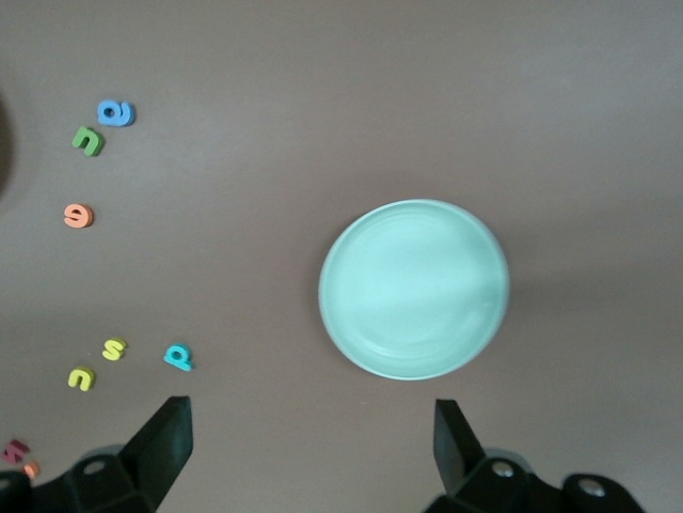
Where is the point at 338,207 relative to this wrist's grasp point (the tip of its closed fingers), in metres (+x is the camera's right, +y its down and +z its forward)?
(0.005, -0.114, 0.284)

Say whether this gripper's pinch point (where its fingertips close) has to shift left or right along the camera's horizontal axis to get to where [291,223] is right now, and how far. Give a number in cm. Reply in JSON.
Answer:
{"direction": "left", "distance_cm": 4.6}

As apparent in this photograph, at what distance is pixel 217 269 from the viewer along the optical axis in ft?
1.512

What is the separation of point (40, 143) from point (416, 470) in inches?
22.44

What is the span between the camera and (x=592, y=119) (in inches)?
16.90

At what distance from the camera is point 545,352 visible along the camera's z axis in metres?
0.479

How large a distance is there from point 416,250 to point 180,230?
0.259 m

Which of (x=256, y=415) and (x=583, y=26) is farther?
(x=256, y=415)

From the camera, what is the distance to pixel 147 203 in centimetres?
44.7

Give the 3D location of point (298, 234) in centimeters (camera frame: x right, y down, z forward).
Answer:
(-5.0, -2.6, 45.3)

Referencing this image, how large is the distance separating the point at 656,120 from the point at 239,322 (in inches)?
19.69

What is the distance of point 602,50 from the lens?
417 millimetres

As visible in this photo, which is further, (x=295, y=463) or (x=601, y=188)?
(x=295, y=463)

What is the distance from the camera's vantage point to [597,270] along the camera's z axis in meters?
0.461

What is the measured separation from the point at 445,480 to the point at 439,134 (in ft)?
1.207

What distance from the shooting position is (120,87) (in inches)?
16.66

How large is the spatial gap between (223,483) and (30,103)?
485mm

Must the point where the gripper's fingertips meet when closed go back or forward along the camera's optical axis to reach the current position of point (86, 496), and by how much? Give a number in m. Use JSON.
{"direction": "back", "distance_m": 0.068}

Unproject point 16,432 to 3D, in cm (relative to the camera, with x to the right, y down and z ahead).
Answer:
(-39.9, 21.2, 49.8)

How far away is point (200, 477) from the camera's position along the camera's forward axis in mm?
513

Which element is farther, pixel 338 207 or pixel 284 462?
pixel 284 462

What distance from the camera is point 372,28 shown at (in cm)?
41.3

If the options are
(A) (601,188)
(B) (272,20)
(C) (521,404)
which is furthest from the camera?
(C) (521,404)

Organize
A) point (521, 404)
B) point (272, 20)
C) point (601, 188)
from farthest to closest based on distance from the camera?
point (521, 404), point (601, 188), point (272, 20)

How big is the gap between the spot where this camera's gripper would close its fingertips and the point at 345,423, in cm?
36.3

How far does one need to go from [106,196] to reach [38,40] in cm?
16.4

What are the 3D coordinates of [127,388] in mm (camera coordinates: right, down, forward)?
(-258, 155, 488)
